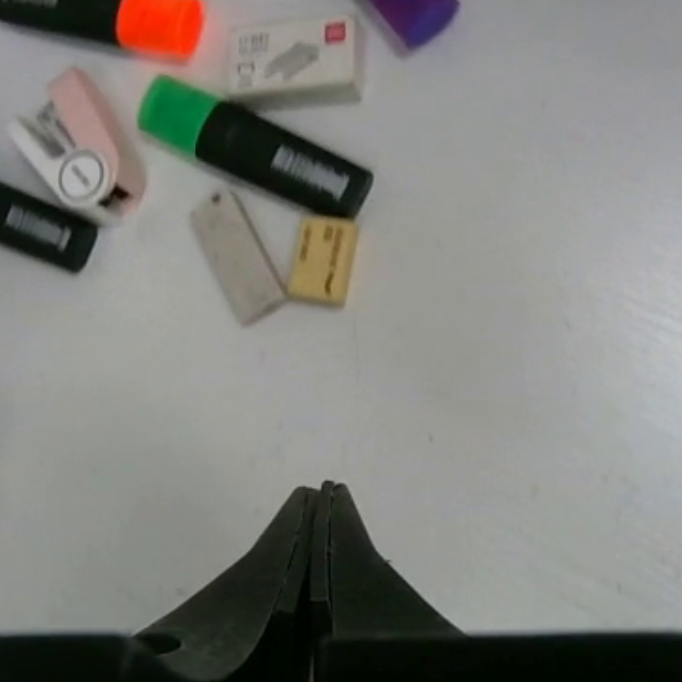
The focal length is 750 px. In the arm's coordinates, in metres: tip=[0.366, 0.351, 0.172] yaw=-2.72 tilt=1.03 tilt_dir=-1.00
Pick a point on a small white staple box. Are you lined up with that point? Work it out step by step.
Small white staple box: pixel (301, 61)
Spot straight below the gripper: (428, 503)
Gap right in the image ~ -0.042 m
Gap up in the image ~ 0.175 m
Image right, in the arm's axes = (cos(yaw), sin(yaw)) = (cos(-2.72), sin(-2.72)) = (-0.912, -0.409)
Image up, in the arm's axes = (-sin(yaw), cos(yaw)) = (0.409, -0.912)
Move = gap right * image right + gap up * image up = -0.042 * (-0.912, -0.409) + 0.175 * (0.409, -0.912) = (0.110, -0.142) m
Goal = tip + move = (0.366, 0.351) + (0.110, -0.142) = (0.476, 0.209) m
Distance to move = sqrt(0.110**2 + (-0.142)**2) = 0.180 m
Lined up (within 0.02 m)? 0.180 >= 0.02, so no
